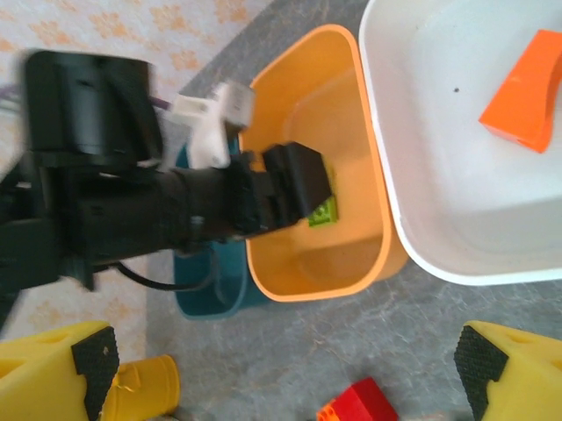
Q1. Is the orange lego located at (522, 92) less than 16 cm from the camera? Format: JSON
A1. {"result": false}

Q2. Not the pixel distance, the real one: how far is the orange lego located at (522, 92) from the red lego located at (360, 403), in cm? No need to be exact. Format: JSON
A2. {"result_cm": 26}

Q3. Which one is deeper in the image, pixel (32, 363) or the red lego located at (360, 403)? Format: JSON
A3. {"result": "red lego located at (360, 403)"}

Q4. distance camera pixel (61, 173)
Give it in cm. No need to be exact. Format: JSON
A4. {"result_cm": 19}

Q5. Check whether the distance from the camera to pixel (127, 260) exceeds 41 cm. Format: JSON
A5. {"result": true}

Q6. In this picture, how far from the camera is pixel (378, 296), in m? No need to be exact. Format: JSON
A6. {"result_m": 0.31}

